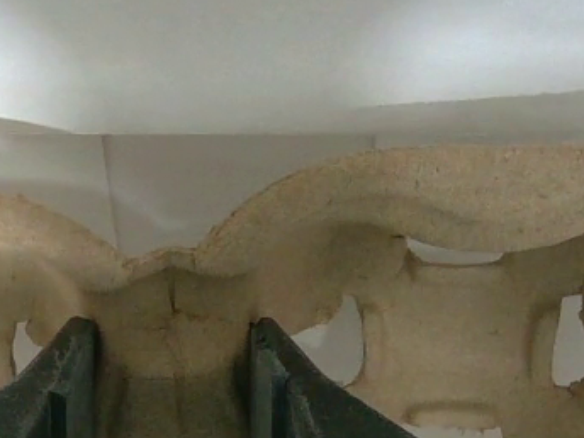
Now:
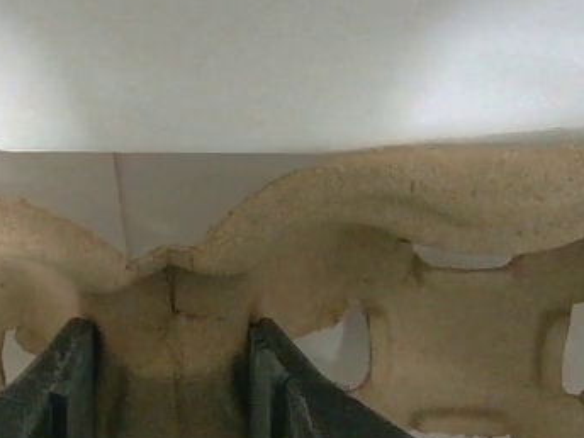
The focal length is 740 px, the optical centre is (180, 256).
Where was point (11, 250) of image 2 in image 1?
moved
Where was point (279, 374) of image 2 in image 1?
on the gripper
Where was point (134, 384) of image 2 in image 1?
moved
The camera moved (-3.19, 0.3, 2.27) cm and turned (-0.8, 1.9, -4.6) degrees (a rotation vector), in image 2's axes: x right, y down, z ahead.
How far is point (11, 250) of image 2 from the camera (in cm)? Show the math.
Same point in image 1: it moved, so can't triangulate
Depth by eye ≈ 14.0 cm
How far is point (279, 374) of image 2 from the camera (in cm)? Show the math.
Same point in image 1: it moves with the camera, so can't triangulate
Depth by eye ≈ 11.0 cm
